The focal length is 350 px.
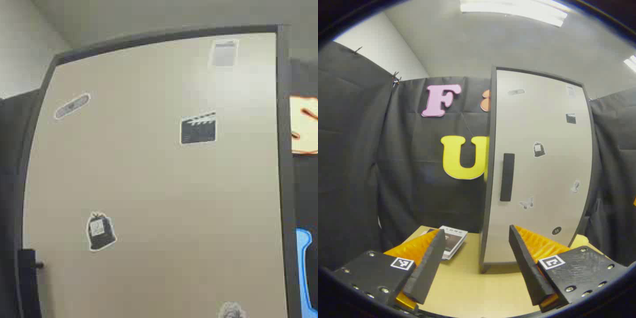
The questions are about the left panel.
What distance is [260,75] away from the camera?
1.387 feet

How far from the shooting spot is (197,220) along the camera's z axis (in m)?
0.37

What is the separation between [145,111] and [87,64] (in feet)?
0.58

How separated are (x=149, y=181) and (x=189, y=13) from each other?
162.5 centimetres

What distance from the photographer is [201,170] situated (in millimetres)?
395

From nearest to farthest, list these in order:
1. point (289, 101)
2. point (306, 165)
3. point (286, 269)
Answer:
point (286, 269), point (289, 101), point (306, 165)

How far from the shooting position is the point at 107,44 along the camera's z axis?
54.1 cm

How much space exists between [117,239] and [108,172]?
0.10 m

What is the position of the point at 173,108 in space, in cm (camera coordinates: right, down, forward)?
(1.4, -7.5, 44.5)

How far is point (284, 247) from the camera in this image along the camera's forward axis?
0.33 metres

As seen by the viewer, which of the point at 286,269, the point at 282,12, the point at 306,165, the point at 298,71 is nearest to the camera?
the point at 286,269

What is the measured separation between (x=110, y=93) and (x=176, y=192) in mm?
210

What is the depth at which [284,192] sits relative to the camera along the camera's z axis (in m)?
0.35

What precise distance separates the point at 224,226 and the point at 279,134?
0.452ft

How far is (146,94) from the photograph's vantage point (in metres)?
0.47

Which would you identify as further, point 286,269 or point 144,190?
point 144,190

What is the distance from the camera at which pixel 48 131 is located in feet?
1.71

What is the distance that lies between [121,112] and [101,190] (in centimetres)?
12.1

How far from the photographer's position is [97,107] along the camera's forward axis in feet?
1.63

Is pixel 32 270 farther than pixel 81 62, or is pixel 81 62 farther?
pixel 81 62

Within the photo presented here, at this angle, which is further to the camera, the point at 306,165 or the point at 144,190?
the point at 306,165

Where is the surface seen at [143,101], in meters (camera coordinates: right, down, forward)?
(-0.027, -0.089, 0.467)

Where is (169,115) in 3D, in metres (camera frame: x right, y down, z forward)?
(0.009, -0.063, 0.443)
